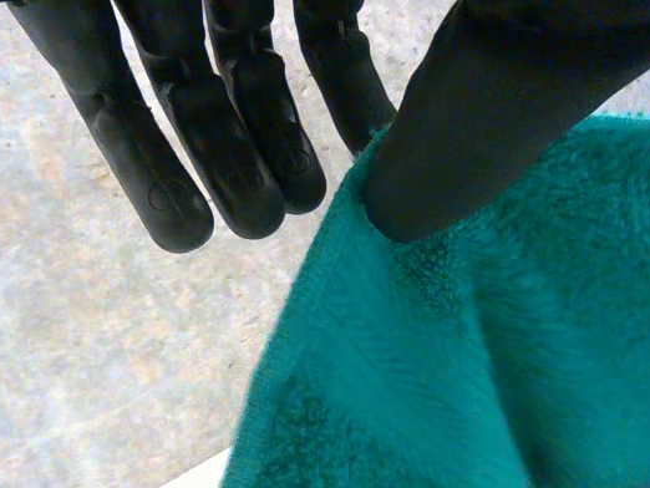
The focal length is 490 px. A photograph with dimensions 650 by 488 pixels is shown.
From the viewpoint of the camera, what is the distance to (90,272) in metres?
0.62

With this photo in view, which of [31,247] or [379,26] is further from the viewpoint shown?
[379,26]

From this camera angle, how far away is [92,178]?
62.5 cm

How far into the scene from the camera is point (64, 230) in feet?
2.01

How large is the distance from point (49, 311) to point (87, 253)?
87 mm

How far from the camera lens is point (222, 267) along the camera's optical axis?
670 millimetres

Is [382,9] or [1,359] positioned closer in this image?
[1,359]

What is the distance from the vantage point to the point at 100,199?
2.056 ft

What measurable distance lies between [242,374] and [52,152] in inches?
15.11

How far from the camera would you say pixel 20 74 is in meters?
0.60

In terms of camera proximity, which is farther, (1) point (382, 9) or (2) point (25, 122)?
(1) point (382, 9)

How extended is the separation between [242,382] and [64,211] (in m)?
0.33

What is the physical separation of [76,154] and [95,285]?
6.74 inches

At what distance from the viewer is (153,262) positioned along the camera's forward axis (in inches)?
25.36

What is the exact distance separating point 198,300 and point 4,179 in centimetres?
28.6

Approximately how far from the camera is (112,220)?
631 mm

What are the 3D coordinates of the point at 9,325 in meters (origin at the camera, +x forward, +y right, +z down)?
(0.594, -0.394, 0.102)

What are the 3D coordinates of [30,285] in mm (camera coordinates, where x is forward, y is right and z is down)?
(601, -372, 53)

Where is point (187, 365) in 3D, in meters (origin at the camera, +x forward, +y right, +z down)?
(0.653, -0.186, 0.164)

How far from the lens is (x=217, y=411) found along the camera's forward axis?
2.172 feet

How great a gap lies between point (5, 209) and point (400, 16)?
62.2 cm
